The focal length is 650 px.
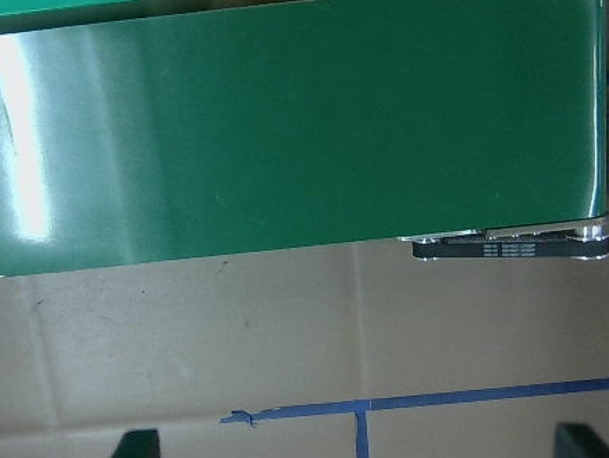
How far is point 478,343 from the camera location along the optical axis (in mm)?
507

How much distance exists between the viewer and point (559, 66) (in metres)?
0.378

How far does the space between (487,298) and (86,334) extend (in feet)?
1.016

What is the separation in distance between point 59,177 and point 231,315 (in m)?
0.171

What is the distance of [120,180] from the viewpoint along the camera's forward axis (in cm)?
39.7

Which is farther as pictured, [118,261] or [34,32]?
[118,261]

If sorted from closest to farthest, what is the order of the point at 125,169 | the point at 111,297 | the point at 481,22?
the point at 481,22 → the point at 125,169 → the point at 111,297

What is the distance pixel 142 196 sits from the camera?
0.400 metres

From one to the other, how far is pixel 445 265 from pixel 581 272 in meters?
0.104

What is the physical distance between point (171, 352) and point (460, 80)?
298 millimetres

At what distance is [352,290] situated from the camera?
1.624 ft

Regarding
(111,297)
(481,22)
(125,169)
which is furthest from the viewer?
(111,297)

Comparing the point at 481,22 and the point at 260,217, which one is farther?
the point at 260,217

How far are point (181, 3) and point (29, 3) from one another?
0.315 feet

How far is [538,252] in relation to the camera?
42.1cm

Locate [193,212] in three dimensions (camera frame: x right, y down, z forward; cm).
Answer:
(-6.9, -1.0, 40.2)

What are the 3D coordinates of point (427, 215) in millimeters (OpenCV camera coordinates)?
(77, -9, 403)

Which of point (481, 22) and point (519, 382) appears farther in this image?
point (519, 382)

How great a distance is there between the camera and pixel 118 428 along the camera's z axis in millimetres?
526

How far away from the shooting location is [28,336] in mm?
504

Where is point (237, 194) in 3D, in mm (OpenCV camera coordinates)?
(-42, -22, 400)

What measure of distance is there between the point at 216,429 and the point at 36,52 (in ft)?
1.039

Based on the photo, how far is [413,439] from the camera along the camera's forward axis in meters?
0.530
